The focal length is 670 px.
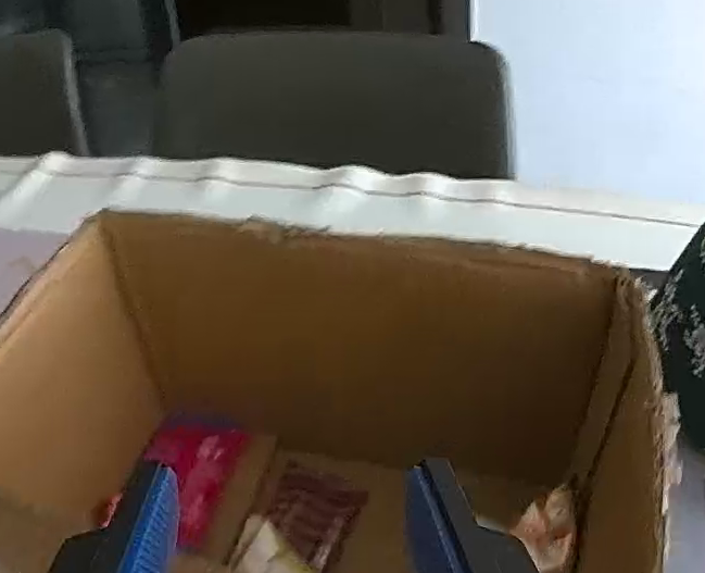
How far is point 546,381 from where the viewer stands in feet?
0.912

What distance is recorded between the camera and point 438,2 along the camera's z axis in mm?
1247

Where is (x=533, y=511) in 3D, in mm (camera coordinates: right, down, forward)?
(75, 91, 255)

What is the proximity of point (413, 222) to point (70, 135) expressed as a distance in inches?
19.86

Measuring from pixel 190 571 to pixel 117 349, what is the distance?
179 millimetres

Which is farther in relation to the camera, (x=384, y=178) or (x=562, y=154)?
(x=562, y=154)

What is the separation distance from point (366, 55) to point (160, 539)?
1.925ft

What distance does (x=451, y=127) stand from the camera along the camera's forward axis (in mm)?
619

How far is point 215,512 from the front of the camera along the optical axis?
0.313 metres

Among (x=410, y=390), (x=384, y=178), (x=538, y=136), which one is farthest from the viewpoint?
(x=538, y=136)

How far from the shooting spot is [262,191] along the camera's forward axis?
0.605m

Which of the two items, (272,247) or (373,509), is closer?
(272,247)

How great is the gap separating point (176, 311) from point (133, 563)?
229 mm

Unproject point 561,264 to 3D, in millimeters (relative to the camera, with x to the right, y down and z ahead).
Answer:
(78, -8, 243)

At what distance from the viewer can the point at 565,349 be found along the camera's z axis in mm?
265

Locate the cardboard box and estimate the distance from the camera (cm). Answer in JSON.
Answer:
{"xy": [391, 309], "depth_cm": 27.5}

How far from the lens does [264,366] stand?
1.050 ft

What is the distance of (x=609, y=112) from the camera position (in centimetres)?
127.2
